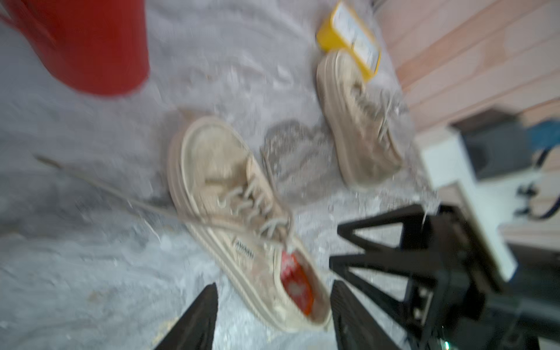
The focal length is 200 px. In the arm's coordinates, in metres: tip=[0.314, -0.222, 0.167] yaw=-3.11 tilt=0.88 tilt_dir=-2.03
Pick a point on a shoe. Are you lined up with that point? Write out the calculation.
Shoe: at (220, 188)
Going straight down, the gripper lands at: (209, 261)
Error right in the picture: about -0.005 m (measured parallel to the ground, though from here the point appears right of the landing spot)
Error up in the picture: about 0.068 m
Picture right, in the arm's axes = (cos(yaw), sin(yaw)) = (cos(-3.11), sin(-3.11)) = (-1.000, -0.032)
Picture up, in the arm's axes = (-sin(yaw), cos(yaw)) = (0.032, -1.000)
Move = error right * picture right + error up * picture up = -0.005 * (-1.000, -0.032) + 0.068 * (0.032, -1.000) = (0.007, -0.068) m
Goal = tip + move = (0.314, -0.222) + (0.007, -0.068) = (0.321, -0.290) m
Distance to move = sqrt(0.007^2 + (-0.068)^2) = 0.068 m
Lined up (within 0.02 m)? 0.068 >= 0.02, so no
